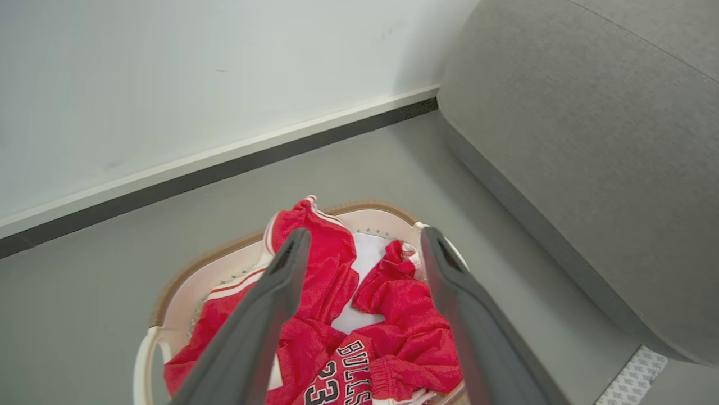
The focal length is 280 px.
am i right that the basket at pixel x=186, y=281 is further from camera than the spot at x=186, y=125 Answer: no
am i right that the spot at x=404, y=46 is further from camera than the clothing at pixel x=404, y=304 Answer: yes
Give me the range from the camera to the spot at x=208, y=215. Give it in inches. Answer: The spot at x=208, y=215 sits about 19.4 in away.
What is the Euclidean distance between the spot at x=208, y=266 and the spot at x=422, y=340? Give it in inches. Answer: Straight line: 9.3 in.
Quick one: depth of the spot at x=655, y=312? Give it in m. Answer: The camera is 0.314 m from the spot at x=655, y=312.
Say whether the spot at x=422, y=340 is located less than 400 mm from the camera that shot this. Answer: yes
